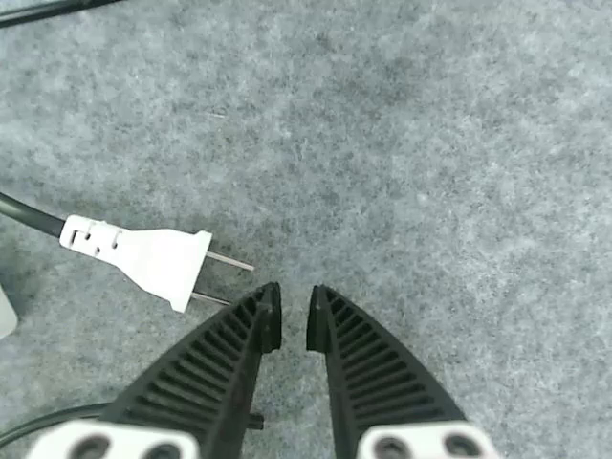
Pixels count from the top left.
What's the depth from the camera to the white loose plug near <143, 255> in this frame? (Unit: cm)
12.2 centimeters
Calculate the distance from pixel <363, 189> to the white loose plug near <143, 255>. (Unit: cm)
7.1 centimeters
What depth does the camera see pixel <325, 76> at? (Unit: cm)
14.4 centimeters
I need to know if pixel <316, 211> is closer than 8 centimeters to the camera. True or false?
false
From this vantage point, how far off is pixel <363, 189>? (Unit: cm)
14.3 centimeters
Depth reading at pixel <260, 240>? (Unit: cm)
13.9 centimeters
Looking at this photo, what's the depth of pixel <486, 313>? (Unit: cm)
14.4 centimeters
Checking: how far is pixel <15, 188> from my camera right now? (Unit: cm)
13.3 centimeters
